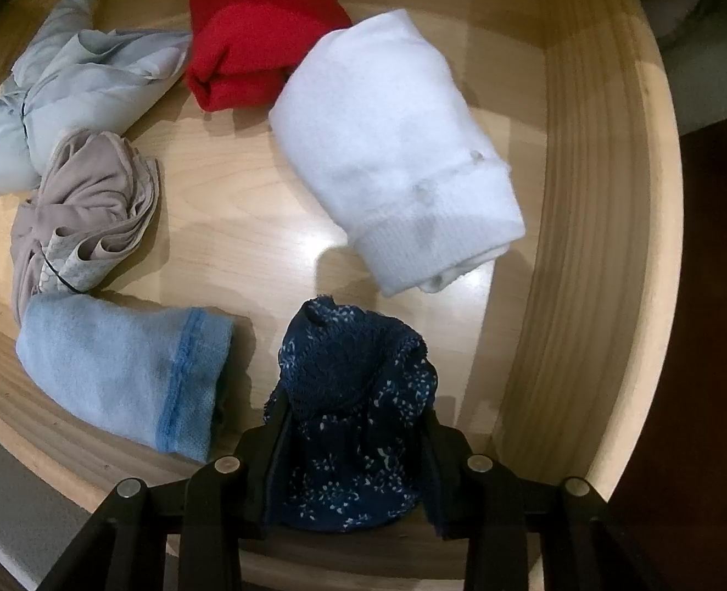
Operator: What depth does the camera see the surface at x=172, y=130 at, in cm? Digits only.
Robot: 15.3
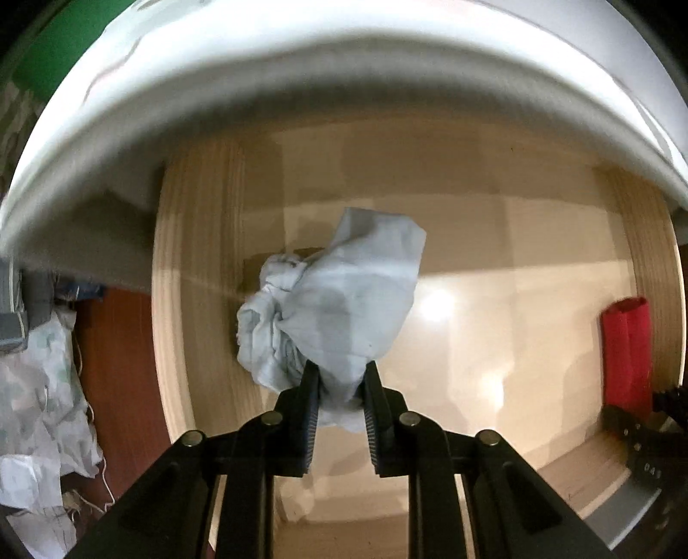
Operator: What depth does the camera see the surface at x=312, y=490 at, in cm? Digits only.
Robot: 14.3
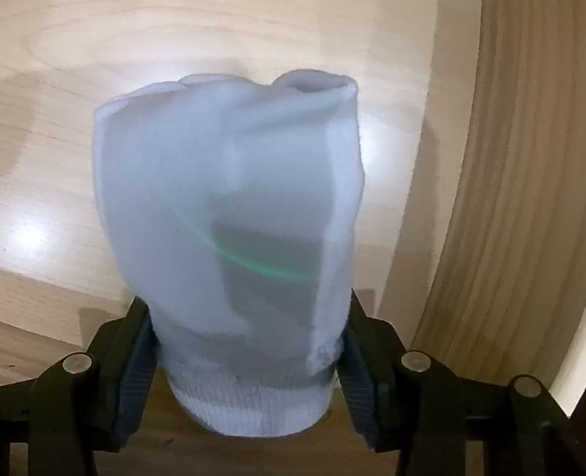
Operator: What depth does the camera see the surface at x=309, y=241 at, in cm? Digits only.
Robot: 8.3
